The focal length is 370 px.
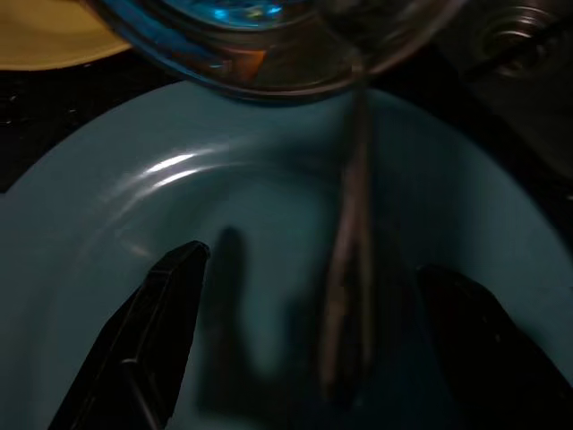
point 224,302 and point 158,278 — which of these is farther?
point 224,302

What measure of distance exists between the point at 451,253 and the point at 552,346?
3.6cm

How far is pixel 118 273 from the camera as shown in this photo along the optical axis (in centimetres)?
13.2

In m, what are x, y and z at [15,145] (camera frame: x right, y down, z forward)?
(-0.121, -0.027, 0.162)

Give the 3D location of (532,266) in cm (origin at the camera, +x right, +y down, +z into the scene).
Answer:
(7.4, 1.8, 10.9)

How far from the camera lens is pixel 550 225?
0.113 meters

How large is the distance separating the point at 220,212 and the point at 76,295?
5.8 cm

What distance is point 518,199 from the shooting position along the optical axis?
0.117 m

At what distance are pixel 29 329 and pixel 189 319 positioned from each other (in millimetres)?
68

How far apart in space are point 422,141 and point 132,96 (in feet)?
0.409

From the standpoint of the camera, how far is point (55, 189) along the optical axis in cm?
13.2

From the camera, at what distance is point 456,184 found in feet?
0.402

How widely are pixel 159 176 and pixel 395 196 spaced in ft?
0.289

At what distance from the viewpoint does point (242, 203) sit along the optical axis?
0.137 meters

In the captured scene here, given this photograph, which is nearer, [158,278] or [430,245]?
[158,278]

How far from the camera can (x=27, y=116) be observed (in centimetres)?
16.8

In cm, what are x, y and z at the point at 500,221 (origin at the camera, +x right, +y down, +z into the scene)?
(6.8, 0.4, 11.5)

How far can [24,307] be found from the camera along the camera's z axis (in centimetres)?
12.2

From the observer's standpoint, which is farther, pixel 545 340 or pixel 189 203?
pixel 189 203

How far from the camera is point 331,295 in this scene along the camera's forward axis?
11.3cm

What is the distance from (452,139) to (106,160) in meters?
0.127
